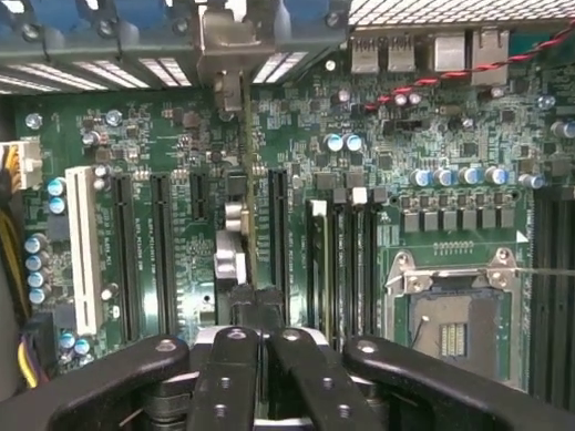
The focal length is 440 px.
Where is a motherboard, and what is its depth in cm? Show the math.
Location: (387, 215)
Opposite edges: (25, 208), (532, 221)
Apparent size = √((532 − 25)² + (221 − 208)²) = 507 px
Physical size ≈ 27.3 cm
Depth = focal length × physical size / apparent size = 440 × 27.3 / 507 = 23.7 cm
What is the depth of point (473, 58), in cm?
19.8
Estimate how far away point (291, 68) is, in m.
0.171
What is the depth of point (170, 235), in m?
0.232
